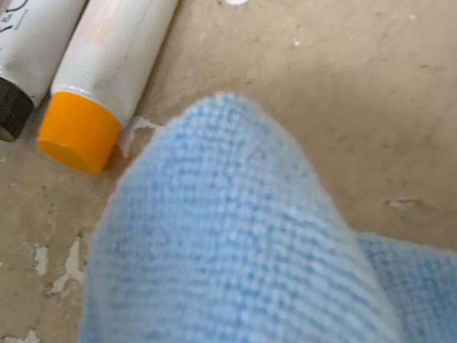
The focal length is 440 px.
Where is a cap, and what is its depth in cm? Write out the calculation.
Position in the image: (80, 130)
Endpoints: (44, 117), (113, 148)
Apparent size = sqrt((113 - 44)^2 + (148 - 117)^2) = 76 px
Physical size ≈ 2.7 cm
Distance = focal length * physical size / apparent size = 440 * 2.7 / 76 = 15.6 cm
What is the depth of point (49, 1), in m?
0.207
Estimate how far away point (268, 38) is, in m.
0.159
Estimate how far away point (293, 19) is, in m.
0.155
